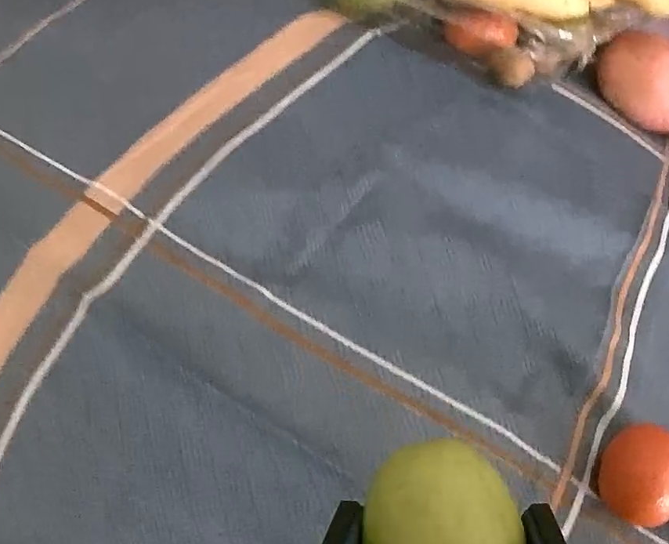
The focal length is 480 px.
Find the depth of point x=531, y=438.
Around 15.2 centimetres.

Checking: how far is point x=276, y=221 from my camera right now?
Looks like 18.8 centimetres.

Between point x=153, y=525 and point x=135, y=455, how far is it?
2.4 centimetres or so.

Give me the depth of point x=135, y=455.
Somewhere near 14.2 centimetres.

Estimate the distance from the camera to point x=153, y=525.
It's 13.1 centimetres away.

Need the farther of point x=567, y=404 and point x=506, y=231 from the camera.
point x=506, y=231

How far away from the viewer does point x=586, y=115 sit?
That's 24.7 centimetres.

